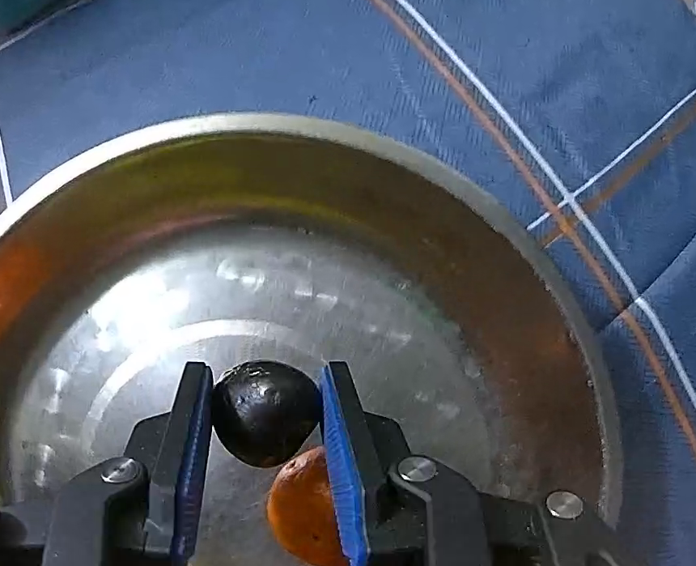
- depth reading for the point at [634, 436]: 16 cm
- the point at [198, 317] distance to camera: 17 cm
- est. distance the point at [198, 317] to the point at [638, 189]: 19 cm
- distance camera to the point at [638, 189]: 19 cm
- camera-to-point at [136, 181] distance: 15 cm
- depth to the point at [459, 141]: 19 cm
